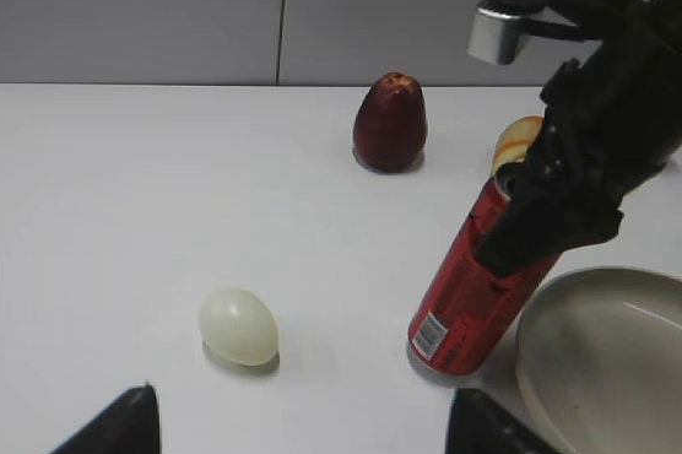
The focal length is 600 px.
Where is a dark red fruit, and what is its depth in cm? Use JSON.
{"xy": [390, 122], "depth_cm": 51.6}
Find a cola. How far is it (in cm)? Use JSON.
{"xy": [466, 291], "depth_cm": 33.8}
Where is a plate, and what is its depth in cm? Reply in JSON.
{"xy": [609, 365], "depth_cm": 40.0}
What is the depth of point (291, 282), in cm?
44.6
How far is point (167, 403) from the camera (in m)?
0.369
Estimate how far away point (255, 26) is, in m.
0.605
